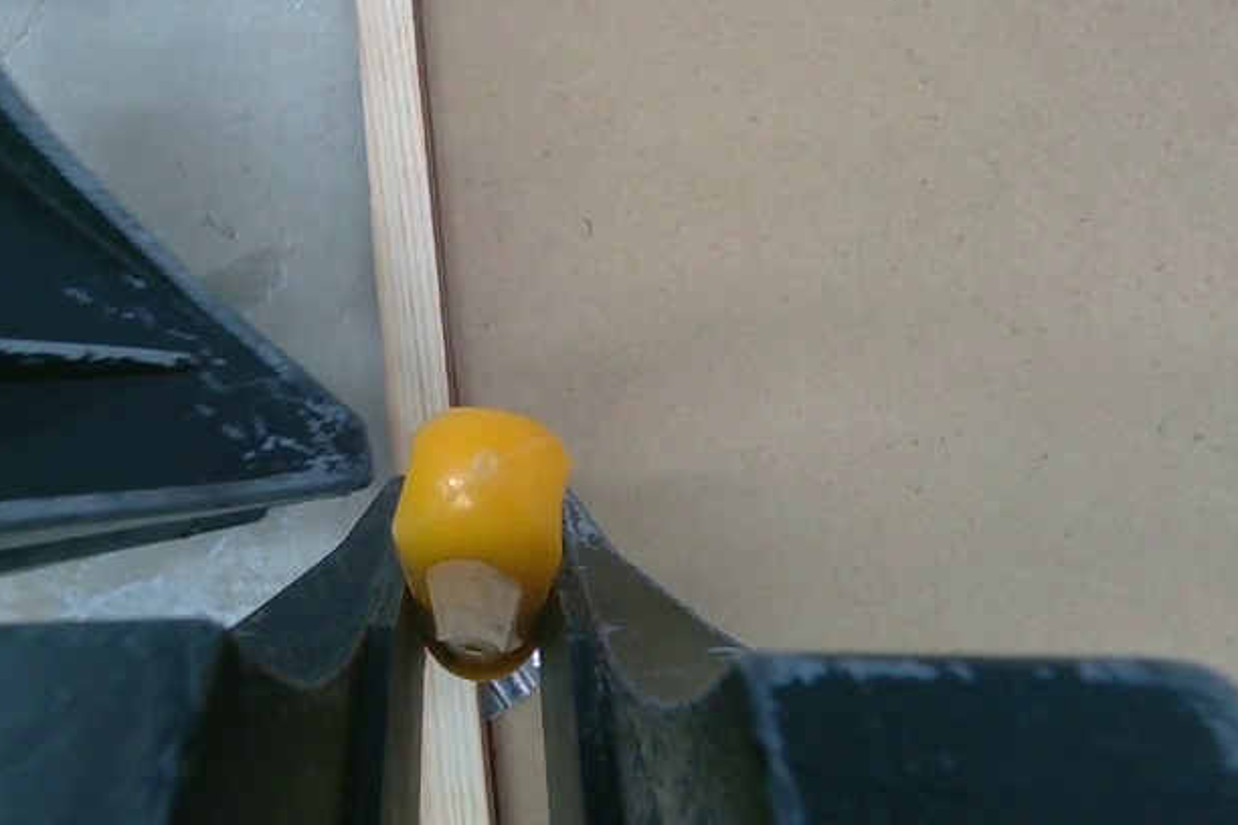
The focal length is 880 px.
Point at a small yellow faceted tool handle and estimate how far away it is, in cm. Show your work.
Position in the image: (478, 522)
Endpoints: (393, 522), (558, 561)
Apparent span = sqrt((558 - 393)**2 + (561 - 522)**2) = 170 px
True span ~ 1.9 cm
Depth = focal length * true span / apparent span = 880 * 1.9 / 170 = 9.8 cm
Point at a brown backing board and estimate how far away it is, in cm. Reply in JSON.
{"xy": [889, 142], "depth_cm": 20.2}
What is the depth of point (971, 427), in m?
0.192
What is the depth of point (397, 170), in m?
0.215
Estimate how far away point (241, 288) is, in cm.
21.8
